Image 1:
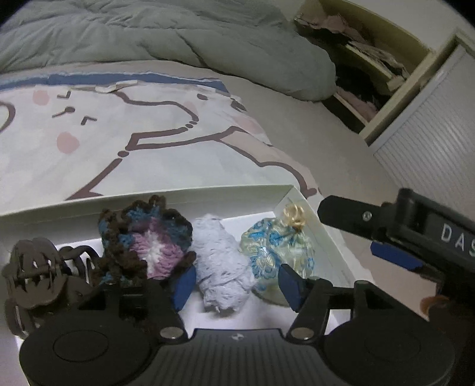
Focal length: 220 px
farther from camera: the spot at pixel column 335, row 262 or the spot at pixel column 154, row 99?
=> the spot at pixel column 154, row 99
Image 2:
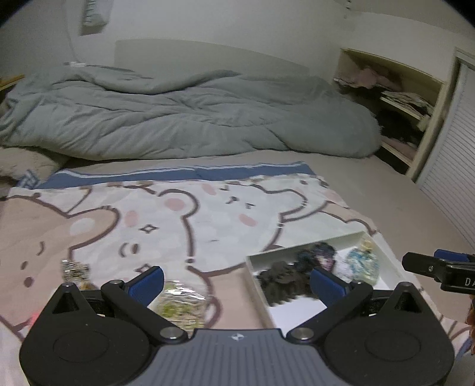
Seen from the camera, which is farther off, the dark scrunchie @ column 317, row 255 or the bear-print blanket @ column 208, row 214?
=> the bear-print blanket
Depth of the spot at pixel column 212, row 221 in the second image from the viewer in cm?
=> 47.5 cm
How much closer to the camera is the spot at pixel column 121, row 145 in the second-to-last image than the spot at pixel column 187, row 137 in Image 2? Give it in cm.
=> 45.6 cm
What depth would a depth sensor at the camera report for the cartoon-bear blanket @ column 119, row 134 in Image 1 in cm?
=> 24.2 cm
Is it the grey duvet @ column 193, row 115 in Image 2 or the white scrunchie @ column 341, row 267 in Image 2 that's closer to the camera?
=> the white scrunchie
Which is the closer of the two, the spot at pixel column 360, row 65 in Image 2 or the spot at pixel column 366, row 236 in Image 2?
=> the spot at pixel column 366, row 236 in Image 2
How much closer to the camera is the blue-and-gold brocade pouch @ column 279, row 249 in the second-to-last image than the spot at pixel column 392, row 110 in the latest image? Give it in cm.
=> 91.4 cm
